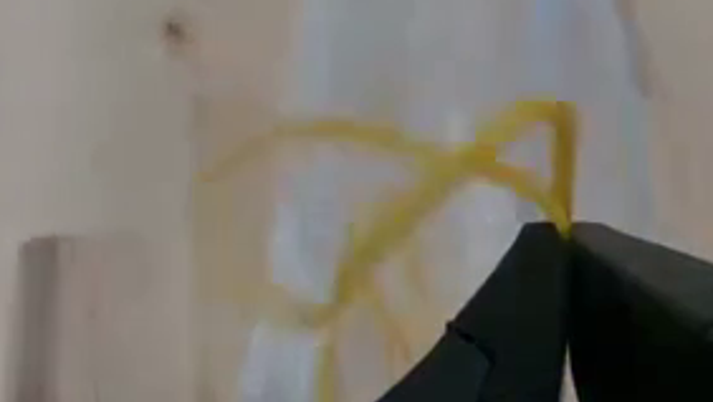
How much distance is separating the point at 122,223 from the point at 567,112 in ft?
0.42

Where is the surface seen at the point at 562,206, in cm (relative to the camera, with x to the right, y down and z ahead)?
(5.9, 0.1, 23.0)

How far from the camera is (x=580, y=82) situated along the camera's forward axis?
239 mm

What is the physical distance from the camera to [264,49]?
0.24m

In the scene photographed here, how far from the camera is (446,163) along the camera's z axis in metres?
0.23

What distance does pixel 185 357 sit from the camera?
0.22 metres

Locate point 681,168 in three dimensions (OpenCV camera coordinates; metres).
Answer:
(0.097, -0.009, 0.233)

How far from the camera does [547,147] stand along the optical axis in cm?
23.4

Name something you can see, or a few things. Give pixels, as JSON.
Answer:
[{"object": "yellow band", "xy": [547, 173]}]

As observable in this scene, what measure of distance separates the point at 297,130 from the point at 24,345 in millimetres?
87

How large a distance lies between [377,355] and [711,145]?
0.12 metres

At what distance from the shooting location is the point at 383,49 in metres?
0.24

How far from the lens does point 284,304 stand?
22.4 centimetres

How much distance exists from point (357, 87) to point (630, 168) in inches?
3.29

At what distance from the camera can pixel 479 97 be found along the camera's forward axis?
23.8 centimetres

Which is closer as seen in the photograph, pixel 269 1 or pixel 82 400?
pixel 82 400
